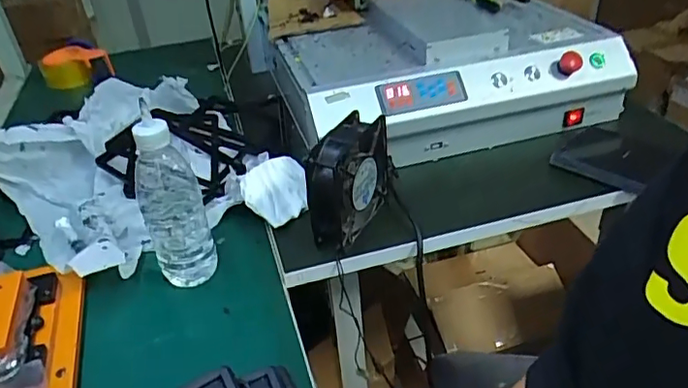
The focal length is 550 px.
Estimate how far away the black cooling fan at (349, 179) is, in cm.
62.1
